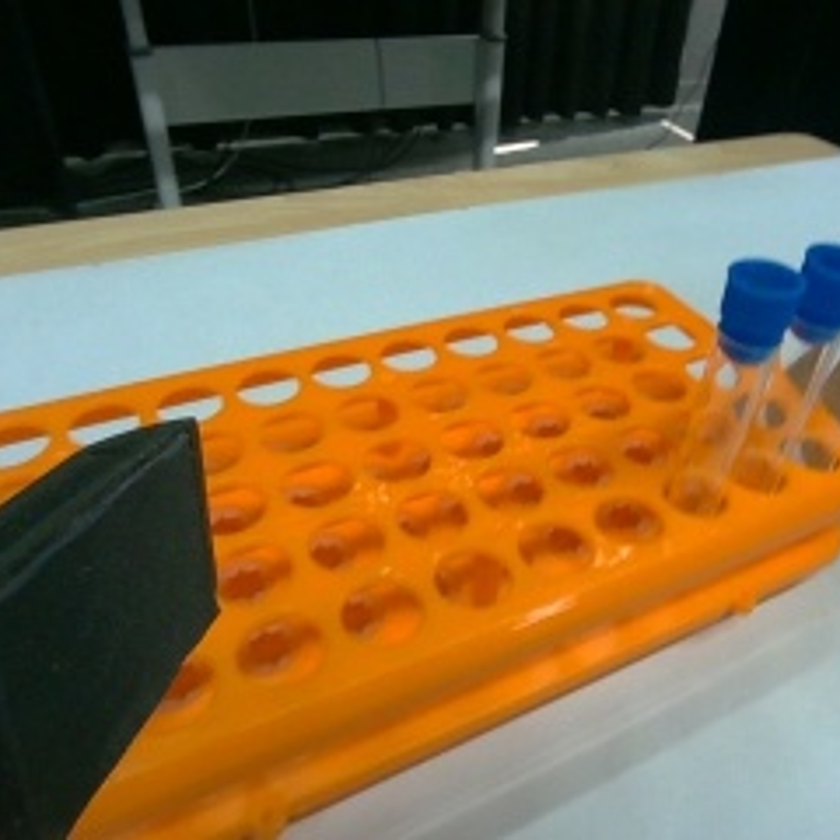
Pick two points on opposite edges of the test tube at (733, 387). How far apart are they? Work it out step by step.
Physical span ~ 1.4 cm
Edges: (705, 377), (761, 397)
Span in pixels = sqrt((761 - 705)**2 + (397 - 377)**2) = 59 px
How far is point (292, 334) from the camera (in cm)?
33.6
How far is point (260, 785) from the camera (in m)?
0.159
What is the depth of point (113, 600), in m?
0.069
